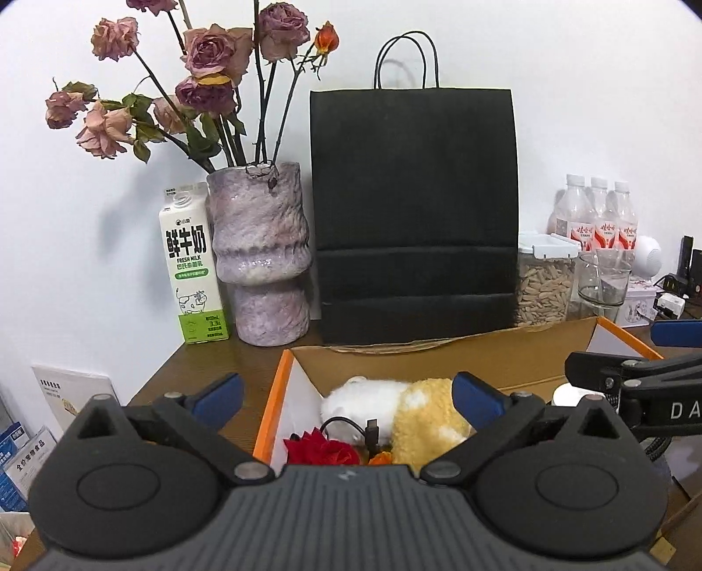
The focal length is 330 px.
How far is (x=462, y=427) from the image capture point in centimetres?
19.8

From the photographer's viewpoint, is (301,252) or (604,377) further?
(301,252)

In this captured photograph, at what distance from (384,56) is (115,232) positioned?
578 mm

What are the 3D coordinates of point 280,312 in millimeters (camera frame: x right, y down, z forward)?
(-90, 26, 432)

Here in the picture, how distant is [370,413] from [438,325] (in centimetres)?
21.3

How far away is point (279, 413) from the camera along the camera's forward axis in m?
0.20

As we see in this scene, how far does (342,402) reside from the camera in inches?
9.70

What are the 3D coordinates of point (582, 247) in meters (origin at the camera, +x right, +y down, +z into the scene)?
(0.372, -0.074, 0.419)

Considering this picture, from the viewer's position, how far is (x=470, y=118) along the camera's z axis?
0.33 m

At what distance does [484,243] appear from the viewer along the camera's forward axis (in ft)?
1.25

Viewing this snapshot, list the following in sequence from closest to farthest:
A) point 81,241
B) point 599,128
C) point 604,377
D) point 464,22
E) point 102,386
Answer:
point 604,377 → point 464,22 → point 599,128 → point 81,241 → point 102,386

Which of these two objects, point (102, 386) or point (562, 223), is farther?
point (102, 386)

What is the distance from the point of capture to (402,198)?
37.6 cm

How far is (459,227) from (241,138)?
28.6 cm

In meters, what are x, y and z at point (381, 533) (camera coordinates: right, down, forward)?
(0.005, 0.038, 0.042)

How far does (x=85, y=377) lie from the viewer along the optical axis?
63.8 cm

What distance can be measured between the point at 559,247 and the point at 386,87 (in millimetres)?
341

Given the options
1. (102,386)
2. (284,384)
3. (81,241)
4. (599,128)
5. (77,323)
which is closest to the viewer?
(284,384)

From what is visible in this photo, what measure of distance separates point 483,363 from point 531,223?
0.32 metres

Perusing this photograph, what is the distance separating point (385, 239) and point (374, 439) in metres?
0.25

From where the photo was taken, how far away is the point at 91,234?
0.52 m

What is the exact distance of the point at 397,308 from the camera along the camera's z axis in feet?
1.35

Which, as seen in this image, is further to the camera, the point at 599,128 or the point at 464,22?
the point at 599,128
